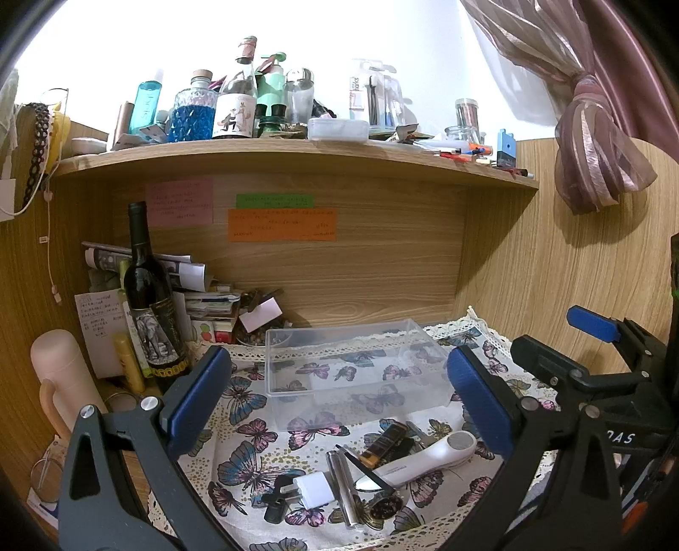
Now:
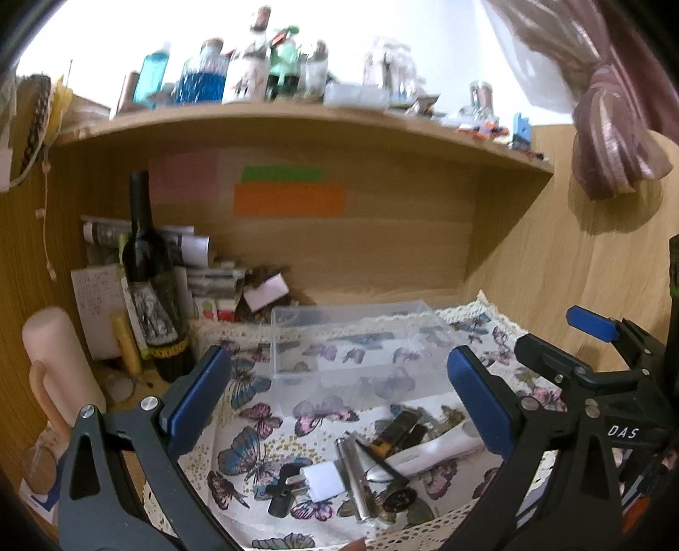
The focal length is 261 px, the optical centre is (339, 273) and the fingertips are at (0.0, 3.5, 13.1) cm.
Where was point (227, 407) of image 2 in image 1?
[226, 423]
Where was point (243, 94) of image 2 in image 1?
[232, 128]
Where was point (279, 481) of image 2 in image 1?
[274, 491]
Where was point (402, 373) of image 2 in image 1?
[391, 389]
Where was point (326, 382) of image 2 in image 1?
[319, 398]
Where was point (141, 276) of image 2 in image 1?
[142, 302]
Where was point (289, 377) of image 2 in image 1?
[284, 394]
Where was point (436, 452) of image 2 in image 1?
[422, 463]
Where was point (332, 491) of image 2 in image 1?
[323, 500]
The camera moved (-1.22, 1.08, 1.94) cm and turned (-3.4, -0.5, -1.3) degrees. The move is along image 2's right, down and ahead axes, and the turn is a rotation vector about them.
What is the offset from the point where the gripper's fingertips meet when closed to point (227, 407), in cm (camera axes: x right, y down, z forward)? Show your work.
Same point in image 1: (226, 423)
Lens distortion: too large to triangulate
Depth: about 27.4 cm
Right of the camera: about -14.0 cm
Down from the camera: about 16.8 cm
From the fingertips = (right, down, depth) - fingertips = (-14.0, 16.8, 27.4) - (0.0, 3.5, 13.1) = (-14.0, 13.3, 14.3) cm
Would the fingertips close on that exact spot? no
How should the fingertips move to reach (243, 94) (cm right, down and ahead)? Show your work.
Same point in image 1: (232, 128)
Lens distortion: too large to triangulate
Depth: about 21.9 cm
Right of the camera: about -10.4 cm
Down from the camera: about -19.4 cm
From the fingertips = (right, down, depth) - fingertips = (-10.4, -19.4, 21.9) - (0.0, 3.5, 13.1) = (-10.4, -22.9, 8.8) cm
Would the fingertips close on that exact spot? no
